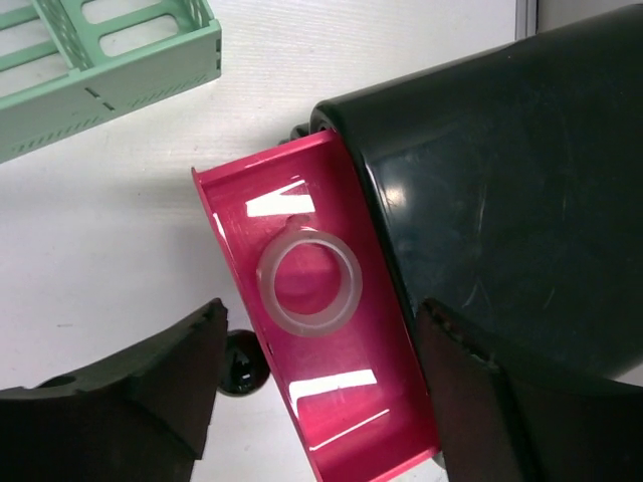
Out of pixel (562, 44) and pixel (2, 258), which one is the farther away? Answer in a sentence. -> Of pixel (562, 44) and pixel (2, 258), the camera is farther from pixel (2, 258).
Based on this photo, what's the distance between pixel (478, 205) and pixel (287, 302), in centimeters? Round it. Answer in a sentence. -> Measured point to point, pixel (478, 205) and pixel (287, 302) are 10 centimeters apart.
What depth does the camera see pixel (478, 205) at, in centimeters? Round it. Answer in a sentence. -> Relative to the camera, pixel (478, 205) sits at a depth of 17 centimeters.
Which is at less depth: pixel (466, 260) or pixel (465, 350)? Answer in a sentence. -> When pixel (466, 260) and pixel (465, 350) are compared by distance to the camera, the closer is pixel (465, 350).
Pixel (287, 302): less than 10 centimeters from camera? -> no
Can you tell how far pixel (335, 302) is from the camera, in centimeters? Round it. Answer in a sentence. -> Seen from the camera, pixel (335, 302) lies at a depth of 20 centimeters.
